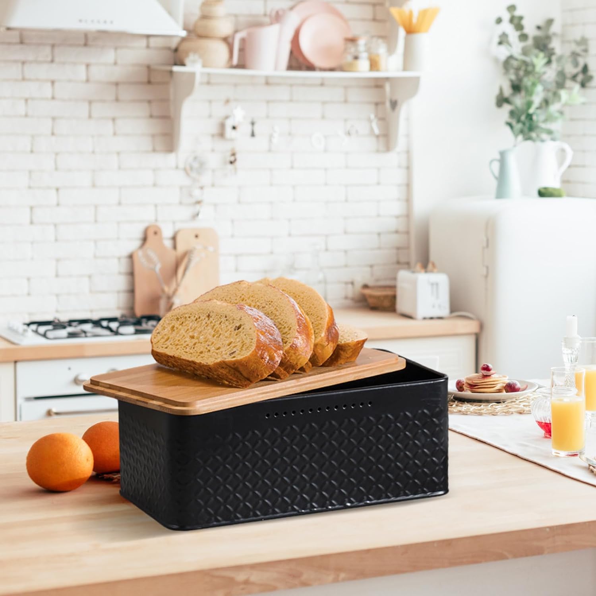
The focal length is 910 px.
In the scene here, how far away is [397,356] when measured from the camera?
149 centimetres

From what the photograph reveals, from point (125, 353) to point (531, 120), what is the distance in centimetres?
207

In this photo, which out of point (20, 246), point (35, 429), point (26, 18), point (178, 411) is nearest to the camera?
point (178, 411)

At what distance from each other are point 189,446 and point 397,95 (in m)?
2.94

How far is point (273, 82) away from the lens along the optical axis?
394cm

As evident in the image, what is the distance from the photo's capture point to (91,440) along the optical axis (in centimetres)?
159

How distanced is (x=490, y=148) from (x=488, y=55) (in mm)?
420

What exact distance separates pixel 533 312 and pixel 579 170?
0.94m

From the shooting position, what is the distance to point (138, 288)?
3830 mm

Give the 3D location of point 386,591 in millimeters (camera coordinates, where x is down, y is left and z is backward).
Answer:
(419, -126, -1297)

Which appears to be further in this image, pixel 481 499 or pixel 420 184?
pixel 420 184

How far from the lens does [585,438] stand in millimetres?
1725

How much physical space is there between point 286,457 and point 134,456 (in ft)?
0.82

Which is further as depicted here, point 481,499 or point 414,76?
point 414,76

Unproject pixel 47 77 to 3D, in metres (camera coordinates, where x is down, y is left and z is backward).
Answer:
(-0.89, 1.02, -3.68)

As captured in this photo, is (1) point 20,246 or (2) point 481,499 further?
(1) point 20,246

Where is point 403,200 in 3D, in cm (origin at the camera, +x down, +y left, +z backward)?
(-45, -48, -418)

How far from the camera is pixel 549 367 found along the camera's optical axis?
12.1ft

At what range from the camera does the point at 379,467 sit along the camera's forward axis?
4.63ft

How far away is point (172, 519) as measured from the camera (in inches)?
51.6

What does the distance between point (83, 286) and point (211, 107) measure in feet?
3.06

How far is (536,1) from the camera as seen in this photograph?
165 inches

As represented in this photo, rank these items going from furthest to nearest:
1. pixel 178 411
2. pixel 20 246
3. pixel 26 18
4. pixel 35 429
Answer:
pixel 20 246, pixel 26 18, pixel 35 429, pixel 178 411
